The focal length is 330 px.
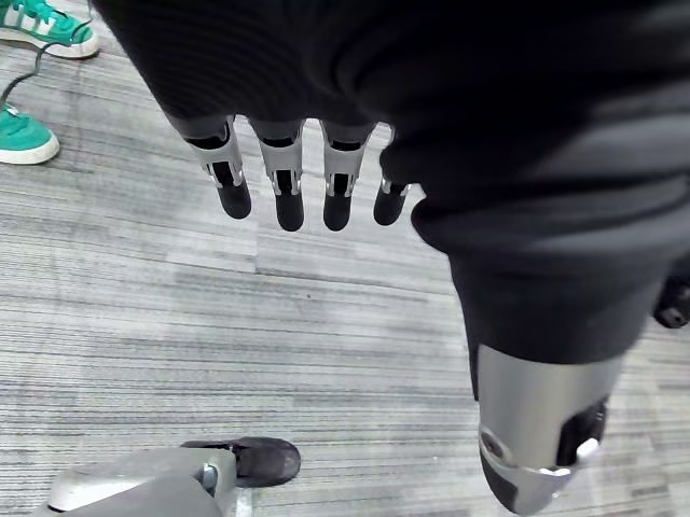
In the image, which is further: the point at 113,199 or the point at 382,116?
the point at 113,199

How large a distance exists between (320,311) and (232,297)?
0.168 meters

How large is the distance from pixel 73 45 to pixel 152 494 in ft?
3.041

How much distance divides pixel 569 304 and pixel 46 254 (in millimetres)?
729

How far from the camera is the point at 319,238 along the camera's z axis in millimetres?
717

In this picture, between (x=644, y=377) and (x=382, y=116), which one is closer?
(x=382, y=116)

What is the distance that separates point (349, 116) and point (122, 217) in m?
0.672

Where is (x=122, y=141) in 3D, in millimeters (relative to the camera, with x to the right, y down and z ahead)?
(-463, -256, 654)

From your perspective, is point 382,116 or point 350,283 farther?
point 350,283

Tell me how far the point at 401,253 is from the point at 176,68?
72.5 centimetres

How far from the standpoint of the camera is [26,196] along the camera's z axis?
56.2 cm

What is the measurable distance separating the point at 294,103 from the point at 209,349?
56.1 cm

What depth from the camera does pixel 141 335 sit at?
53.4cm

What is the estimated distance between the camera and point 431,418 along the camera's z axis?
62.5cm

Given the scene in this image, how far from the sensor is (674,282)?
100.3 cm

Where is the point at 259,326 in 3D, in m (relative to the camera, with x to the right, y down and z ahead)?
(-0.173, 0.107, 0.597)

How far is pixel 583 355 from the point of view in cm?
6.9

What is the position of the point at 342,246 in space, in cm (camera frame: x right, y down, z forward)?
(-2.5, -5.1, 72.8)

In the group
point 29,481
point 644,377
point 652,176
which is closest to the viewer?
point 652,176

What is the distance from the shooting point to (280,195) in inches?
6.66

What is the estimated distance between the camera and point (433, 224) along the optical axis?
6.5cm

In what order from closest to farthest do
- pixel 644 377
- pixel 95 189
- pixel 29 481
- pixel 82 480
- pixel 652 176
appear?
1. pixel 652 176
2. pixel 82 480
3. pixel 29 481
4. pixel 95 189
5. pixel 644 377

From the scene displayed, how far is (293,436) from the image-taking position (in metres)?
0.542
